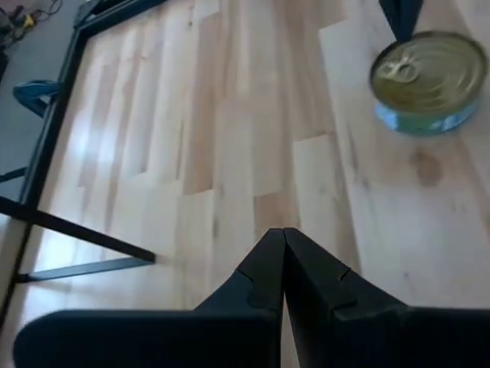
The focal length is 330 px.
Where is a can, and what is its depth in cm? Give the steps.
Pixel: (429, 70)
Edge pixels: (429, 31), (429, 134)
Apparent size = 134 − 31 = 103 px
Real size ≈ 8.2 cm
Depth = focal length × real size / apparent size = 330 × 8.2 / 103 = 26.3 cm
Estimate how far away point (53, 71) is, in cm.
256.1
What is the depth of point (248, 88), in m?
0.383
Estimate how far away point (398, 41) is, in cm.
25.2
